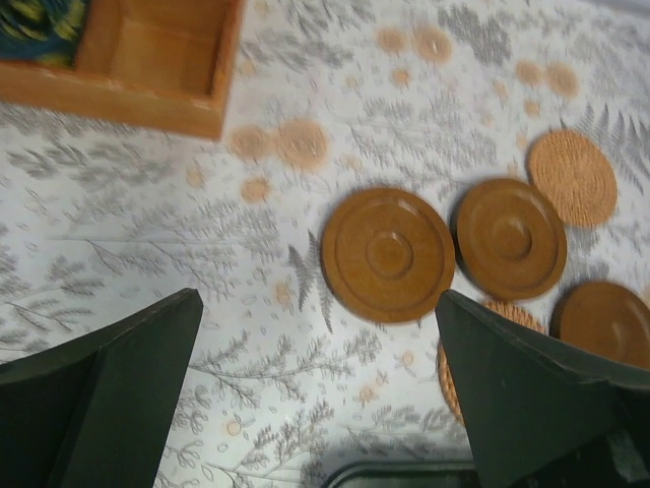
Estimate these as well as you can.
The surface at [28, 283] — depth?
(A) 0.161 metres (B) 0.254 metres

B

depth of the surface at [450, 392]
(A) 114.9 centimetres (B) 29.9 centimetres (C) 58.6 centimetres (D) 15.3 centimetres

B

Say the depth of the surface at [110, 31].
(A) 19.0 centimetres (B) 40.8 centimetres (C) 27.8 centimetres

C

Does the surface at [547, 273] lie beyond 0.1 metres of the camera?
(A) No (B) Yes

B

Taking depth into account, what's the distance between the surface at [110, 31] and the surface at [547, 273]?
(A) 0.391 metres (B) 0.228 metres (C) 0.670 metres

A

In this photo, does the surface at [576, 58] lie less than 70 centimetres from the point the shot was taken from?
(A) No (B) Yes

B

